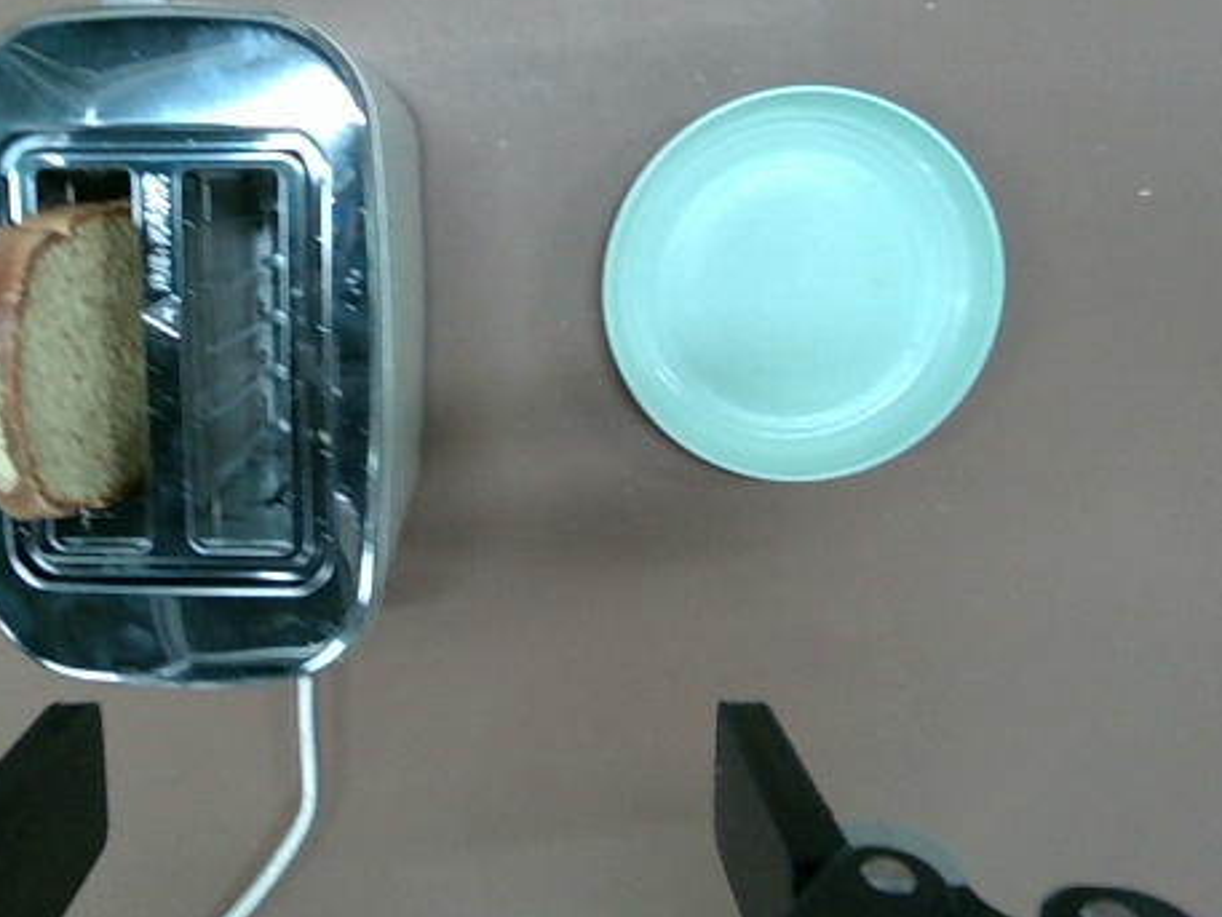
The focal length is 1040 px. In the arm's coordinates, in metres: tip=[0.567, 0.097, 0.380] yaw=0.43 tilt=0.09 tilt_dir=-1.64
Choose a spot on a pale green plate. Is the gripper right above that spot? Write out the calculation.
Pale green plate: at (806, 282)
Going straight down, the gripper lands at: (491, 328)
Gap right in the picture ≈ 0.164 m
Gap up in the picture ≈ 0.024 m
Picture right, in the arm's axes = (cos(yaw), sin(yaw)) = (cos(0.43), sin(0.43)) = (0.909, 0.417)
Picture up, in the arm's axes = (-sin(yaw), cos(yaw)) = (-0.417, 0.909)
Move = gap right * picture right + gap up * picture up = 0.164 * (0.909, 0.417) + 0.024 * (-0.417, 0.909) = (0.139, 0.090) m
Goal = tip + move = (0.567, 0.097) + (0.139, 0.090) = (0.706, 0.187) m
Length of the move = sqrt(0.139^2 + 0.090^2) = 0.166 m
Lined up (within 0.02 m)? 0.166 >= 0.02, so no
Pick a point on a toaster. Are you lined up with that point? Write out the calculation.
Toaster: at (378, 215)
Going straight down, the gripper lands at: (491, 328)
Gap right in the picture ≈ -0.033 m
Gap up in the picture ≈ 0.069 m
Picture right, in the arm's axes = (cos(yaw), sin(yaw)) = (cos(0.43), sin(0.43)) = (0.909, 0.417)
Picture up, in the arm's axes = (-sin(yaw), cos(yaw)) = (-0.417, 0.909)
Move = gap right * picture right + gap up * picture up = -0.033 * (0.909, 0.417) + 0.069 * (-0.417, 0.909) = (-0.059, 0.049) m
Goal = tip + move = (0.567, 0.097) + (-0.059, 0.049) = (0.508, 0.146) m
Length of the move = sqrt((-0.059)^2 + 0.049^2) = 0.077 m
Lined up (within 0.02 m)? 0.077 >= 0.02, so no
